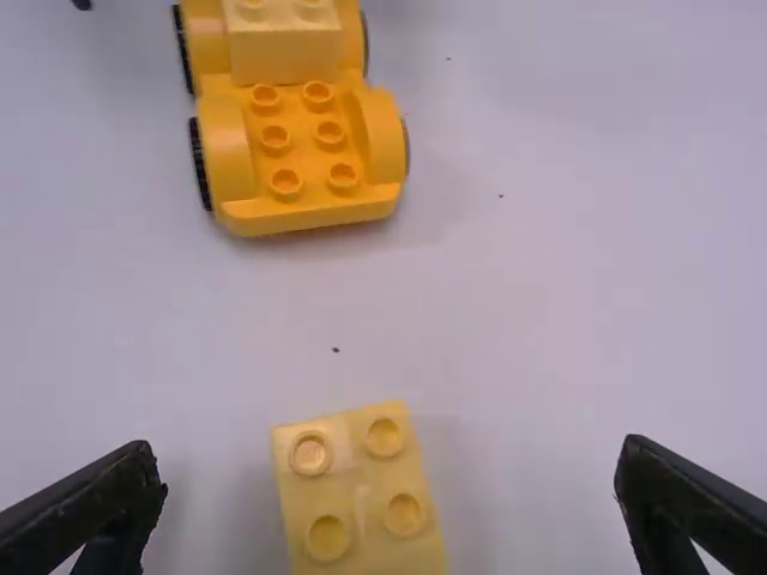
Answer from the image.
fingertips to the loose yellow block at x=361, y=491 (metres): 0.011
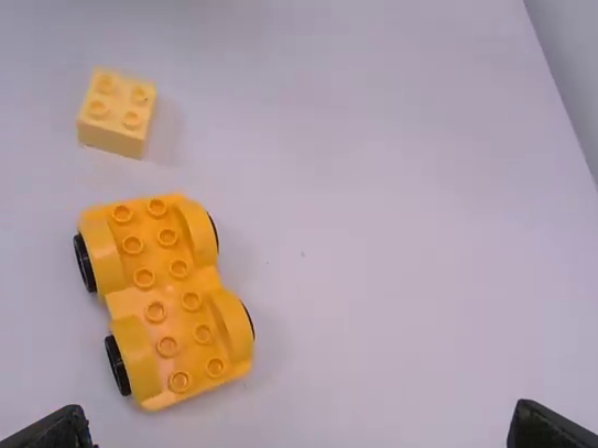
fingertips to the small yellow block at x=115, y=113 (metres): 0.188
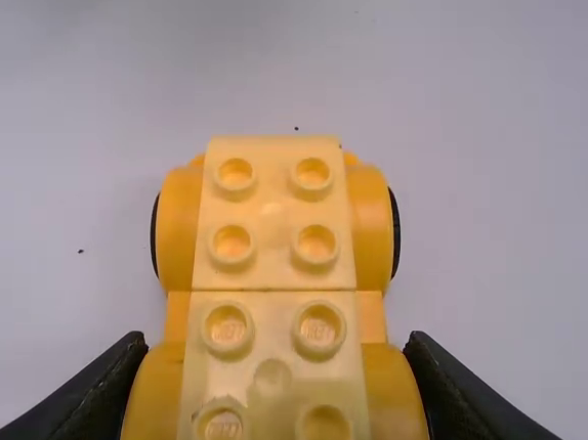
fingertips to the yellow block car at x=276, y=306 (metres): 0.027
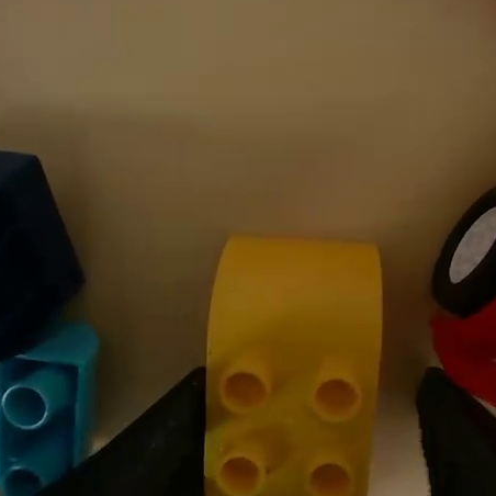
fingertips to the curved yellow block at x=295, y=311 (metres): 0.028
